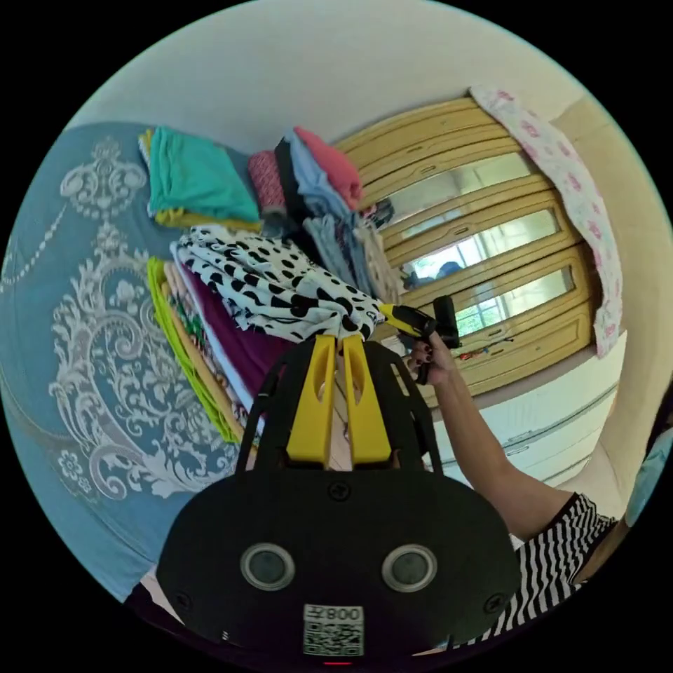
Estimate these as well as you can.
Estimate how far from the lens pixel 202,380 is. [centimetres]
15.5 centimetres
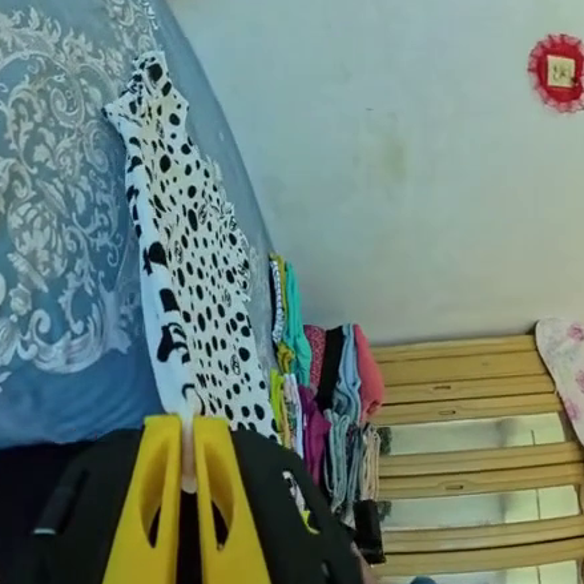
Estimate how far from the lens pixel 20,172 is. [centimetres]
30.5 centimetres
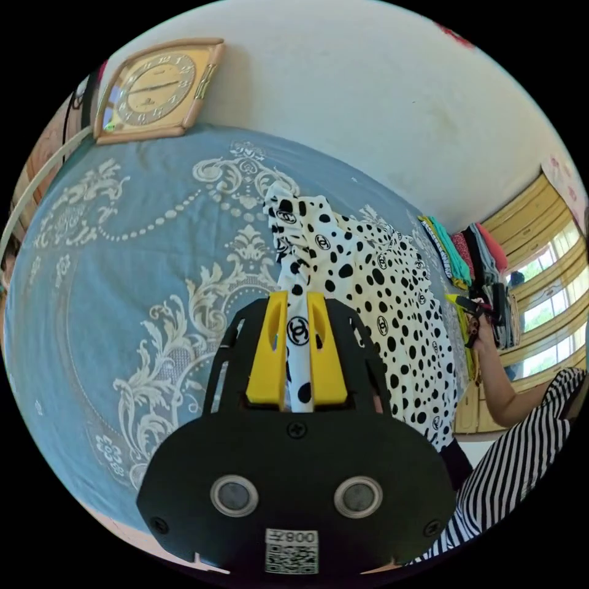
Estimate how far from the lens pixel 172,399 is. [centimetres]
16.7 centimetres
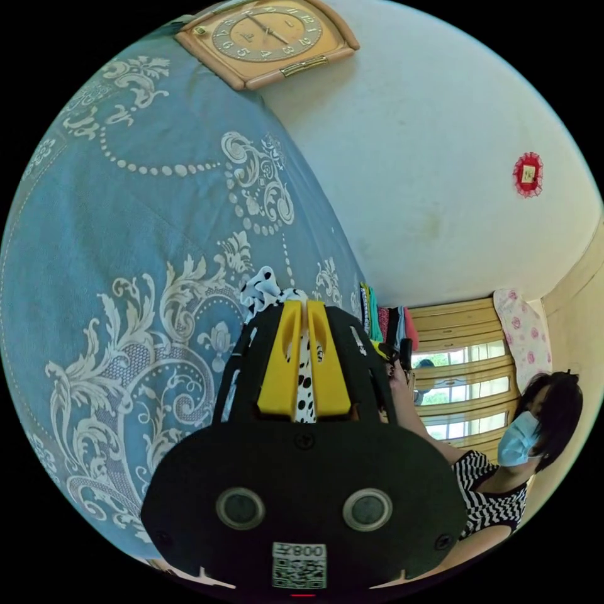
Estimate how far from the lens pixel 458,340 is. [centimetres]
162.0 centimetres
